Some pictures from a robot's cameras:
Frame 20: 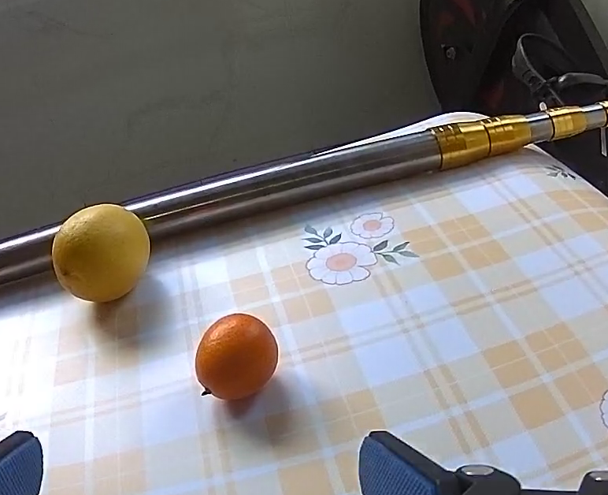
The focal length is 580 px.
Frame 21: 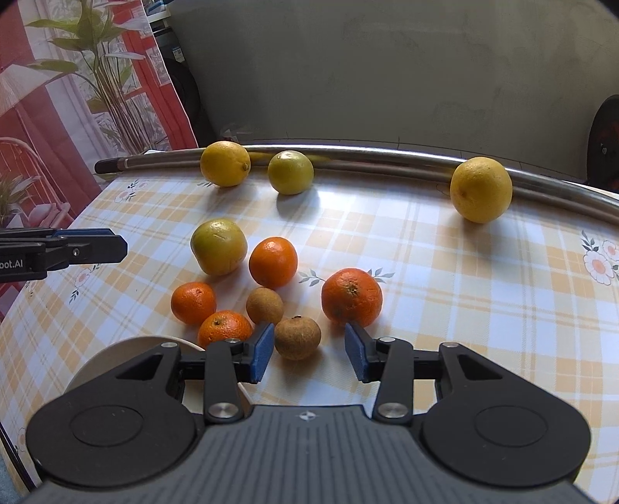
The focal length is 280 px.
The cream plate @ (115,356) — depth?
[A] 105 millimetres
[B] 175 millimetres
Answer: B
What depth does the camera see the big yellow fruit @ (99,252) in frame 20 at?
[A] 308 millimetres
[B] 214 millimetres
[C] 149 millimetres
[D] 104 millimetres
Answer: A
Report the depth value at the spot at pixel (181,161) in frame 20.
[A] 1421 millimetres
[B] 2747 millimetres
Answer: A
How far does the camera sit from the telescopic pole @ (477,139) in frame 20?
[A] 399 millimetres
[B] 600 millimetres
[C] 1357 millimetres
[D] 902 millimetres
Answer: A
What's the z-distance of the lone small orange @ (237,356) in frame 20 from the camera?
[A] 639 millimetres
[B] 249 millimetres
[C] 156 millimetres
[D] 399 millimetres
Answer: B
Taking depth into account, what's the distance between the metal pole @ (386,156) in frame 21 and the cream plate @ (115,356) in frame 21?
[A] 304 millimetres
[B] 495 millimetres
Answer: A
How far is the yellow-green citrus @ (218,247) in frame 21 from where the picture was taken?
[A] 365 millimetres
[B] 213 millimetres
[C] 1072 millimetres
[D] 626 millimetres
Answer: B
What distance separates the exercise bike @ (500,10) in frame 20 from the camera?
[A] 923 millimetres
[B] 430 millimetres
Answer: A
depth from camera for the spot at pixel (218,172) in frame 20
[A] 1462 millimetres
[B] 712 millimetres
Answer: A
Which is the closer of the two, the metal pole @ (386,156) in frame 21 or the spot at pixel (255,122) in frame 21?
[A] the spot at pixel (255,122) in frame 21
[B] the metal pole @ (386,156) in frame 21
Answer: B
